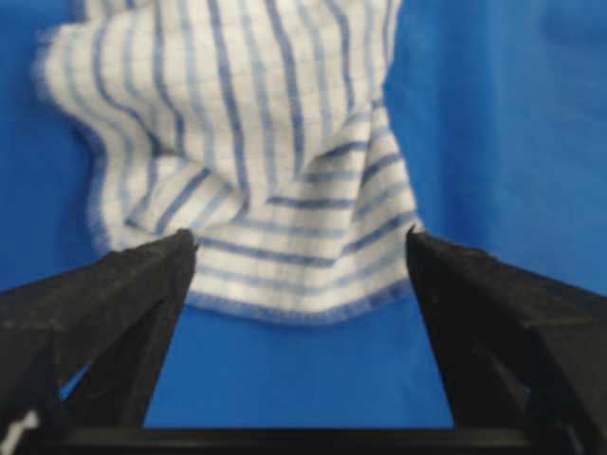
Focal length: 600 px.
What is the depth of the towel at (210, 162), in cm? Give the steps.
Real size ≈ 15.5 cm
Edge pixels: (94, 162), (404, 162)
Apparent size = 404 - 94 = 310 px
Depth = focal length × real size / apparent size = 600 × 15.5 / 310 = 30.0 cm
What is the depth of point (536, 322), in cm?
9.5
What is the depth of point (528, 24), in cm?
33.4
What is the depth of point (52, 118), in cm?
30.7
